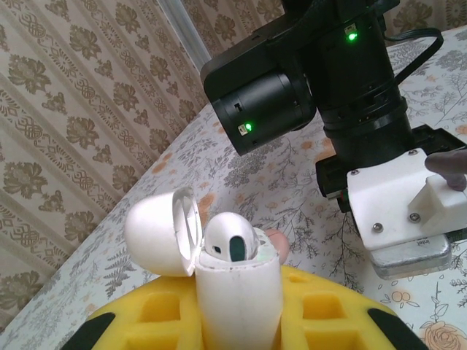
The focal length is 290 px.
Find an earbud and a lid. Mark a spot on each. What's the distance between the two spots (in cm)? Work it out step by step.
Earbud: pixel (230, 237), depth ≈ 6.4 cm
Lid: pixel (163, 231), depth ≈ 6.7 cm
Gap in the image plane ≈ 1.6 cm
Depth gap = 6.7 − 6.4 = 0.3 cm
Straight-line distance = √(gap in the image plane² + depth gap²) = √(1.6² + 0.3²) = 1.6 cm
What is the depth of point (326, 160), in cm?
26.4
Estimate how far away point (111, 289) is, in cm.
41.7
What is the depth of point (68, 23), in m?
0.58
